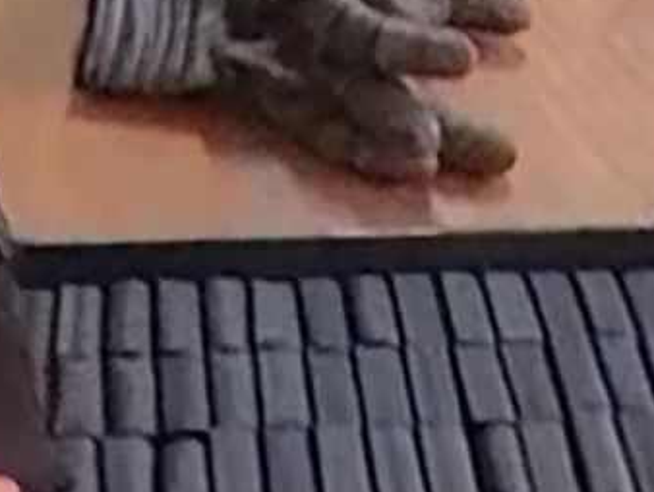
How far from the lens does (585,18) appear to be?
2.077ft

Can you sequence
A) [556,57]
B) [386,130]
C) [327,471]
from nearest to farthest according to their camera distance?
1. [327,471]
2. [386,130]
3. [556,57]

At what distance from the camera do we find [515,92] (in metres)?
0.603

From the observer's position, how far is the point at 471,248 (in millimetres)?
516

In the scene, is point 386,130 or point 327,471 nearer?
point 327,471

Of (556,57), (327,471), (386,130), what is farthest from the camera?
(556,57)

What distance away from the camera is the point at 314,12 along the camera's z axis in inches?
21.94

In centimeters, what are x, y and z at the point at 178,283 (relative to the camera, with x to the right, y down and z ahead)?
(-4.7, 1.2, 48.5)

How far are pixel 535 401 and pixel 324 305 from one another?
7.3cm

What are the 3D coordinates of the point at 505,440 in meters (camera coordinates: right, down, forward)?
(0.052, 0.057, 0.448)

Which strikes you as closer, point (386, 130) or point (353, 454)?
point (353, 454)

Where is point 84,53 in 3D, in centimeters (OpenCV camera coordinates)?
(-9.2, -7.3, 57.6)

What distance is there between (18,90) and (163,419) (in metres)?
0.186

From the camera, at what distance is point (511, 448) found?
0.446 metres

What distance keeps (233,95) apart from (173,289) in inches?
4.24

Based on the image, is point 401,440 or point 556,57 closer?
point 401,440

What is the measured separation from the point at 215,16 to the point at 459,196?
4.63 inches

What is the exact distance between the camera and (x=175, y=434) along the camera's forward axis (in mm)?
438

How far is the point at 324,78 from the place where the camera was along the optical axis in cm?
55.6

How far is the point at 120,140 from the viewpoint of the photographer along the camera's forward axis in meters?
0.553

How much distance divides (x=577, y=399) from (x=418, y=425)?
0.051 metres

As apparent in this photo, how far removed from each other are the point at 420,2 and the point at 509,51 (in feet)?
0.179

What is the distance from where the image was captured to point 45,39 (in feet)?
1.918
